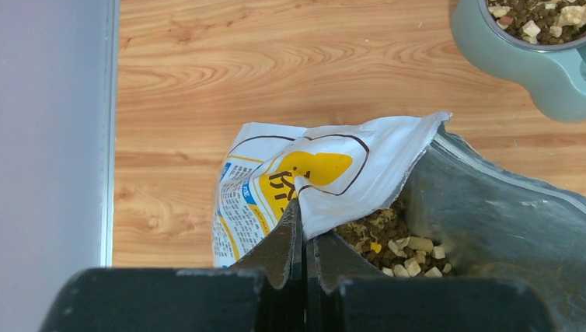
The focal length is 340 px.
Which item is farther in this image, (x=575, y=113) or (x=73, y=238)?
(x=73, y=238)

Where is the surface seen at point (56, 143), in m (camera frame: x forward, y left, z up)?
(0.470, 0.324, 0.031)

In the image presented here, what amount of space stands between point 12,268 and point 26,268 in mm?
15

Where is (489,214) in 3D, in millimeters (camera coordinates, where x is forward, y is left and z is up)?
(193, -116, -29)

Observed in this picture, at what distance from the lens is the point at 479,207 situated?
0.19 meters

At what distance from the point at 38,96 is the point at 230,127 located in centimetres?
25.3

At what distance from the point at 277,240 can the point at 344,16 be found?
1.268 feet

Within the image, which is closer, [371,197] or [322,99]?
[371,197]

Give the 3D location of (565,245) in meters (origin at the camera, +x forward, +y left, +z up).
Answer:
(0.175, -0.149, -0.043)

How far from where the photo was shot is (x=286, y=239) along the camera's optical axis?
0.10m

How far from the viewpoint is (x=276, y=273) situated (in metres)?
0.08

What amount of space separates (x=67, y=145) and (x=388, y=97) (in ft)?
1.46

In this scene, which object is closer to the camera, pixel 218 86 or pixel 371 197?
pixel 371 197

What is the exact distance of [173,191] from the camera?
0.47 meters

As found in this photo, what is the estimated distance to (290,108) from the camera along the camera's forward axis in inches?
16.90

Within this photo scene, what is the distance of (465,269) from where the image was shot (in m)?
0.27

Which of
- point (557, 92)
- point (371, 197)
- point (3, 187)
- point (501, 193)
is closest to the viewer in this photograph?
point (371, 197)

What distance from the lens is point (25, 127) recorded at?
434 mm

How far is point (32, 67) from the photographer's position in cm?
44.1

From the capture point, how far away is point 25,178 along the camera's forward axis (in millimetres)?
434

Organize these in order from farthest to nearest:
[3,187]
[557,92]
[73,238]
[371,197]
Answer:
[73,238]
[3,187]
[557,92]
[371,197]

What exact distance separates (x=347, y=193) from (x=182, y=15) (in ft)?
1.49

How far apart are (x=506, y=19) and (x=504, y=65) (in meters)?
0.05
